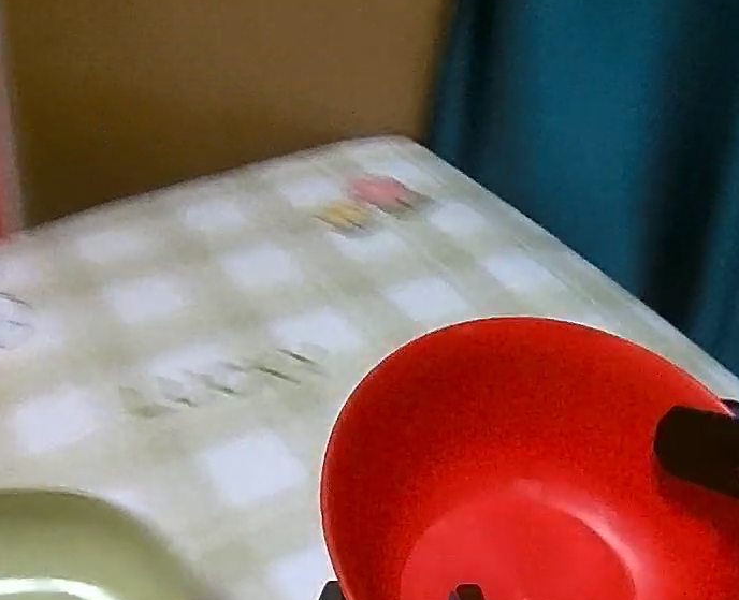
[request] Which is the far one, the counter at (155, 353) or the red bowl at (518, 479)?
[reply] Looks like the counter.
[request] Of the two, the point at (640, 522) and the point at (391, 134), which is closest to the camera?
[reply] The nearer one is the point at (640, 522).
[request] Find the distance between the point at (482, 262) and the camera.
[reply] 45.1 centimeters or so.
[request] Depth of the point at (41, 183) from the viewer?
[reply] It's 46.5 centimeters away.
